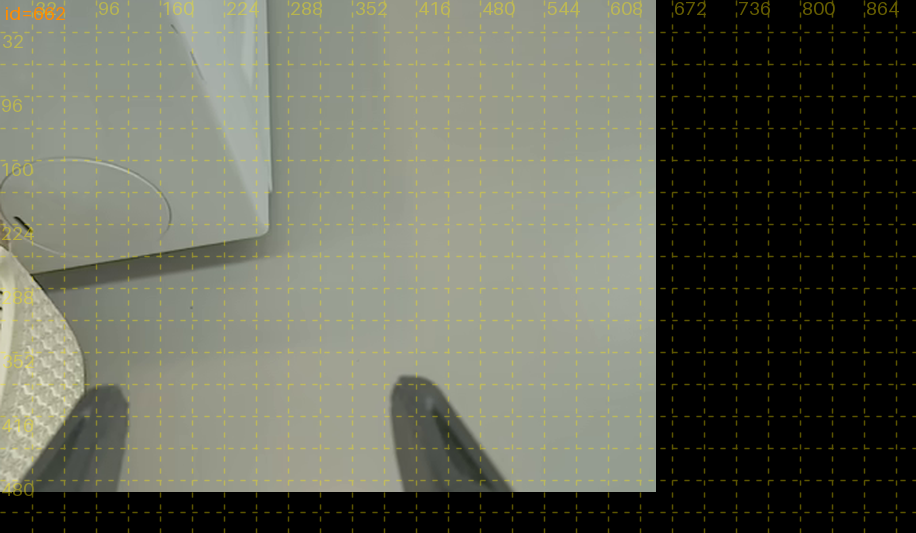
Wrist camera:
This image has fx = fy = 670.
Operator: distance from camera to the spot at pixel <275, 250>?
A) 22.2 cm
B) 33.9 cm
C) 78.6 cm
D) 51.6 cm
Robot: D) 51.6 cm
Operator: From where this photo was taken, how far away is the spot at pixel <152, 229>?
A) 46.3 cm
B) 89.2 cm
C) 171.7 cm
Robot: A) 46.3 cm
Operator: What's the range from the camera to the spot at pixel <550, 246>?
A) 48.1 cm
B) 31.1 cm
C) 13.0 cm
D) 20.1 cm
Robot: A) 48.1 cm
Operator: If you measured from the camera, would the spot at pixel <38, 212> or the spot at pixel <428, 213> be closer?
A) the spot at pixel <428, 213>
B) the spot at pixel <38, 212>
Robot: B) the spot at pixel <38, 212>
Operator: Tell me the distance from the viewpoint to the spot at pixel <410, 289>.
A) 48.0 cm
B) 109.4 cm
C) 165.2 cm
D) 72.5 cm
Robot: A) 48.0 cm
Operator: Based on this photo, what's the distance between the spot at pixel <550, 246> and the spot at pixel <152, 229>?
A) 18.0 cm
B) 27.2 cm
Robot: B) 27.2 cm
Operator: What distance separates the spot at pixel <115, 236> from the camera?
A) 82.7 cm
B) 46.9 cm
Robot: B) 46.9 cm
